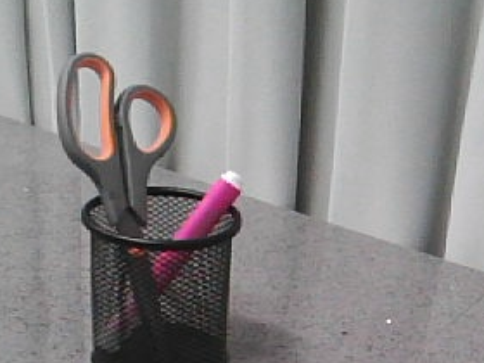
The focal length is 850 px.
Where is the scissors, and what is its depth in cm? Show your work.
Location: (120, 166)
Edge pixels: (58, 128), (155, 158)
Span in pixels = sqrt((155 - 58)^2 + (158 - 128)^2) = 102 px
True span: about 5.6 cm
Depth = focal length * true span / span in pixels = 850 * 5.6 / 102 = 46.7 cm
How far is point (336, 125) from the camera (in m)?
0.71
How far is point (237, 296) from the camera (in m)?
0.60
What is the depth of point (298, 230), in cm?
70.2
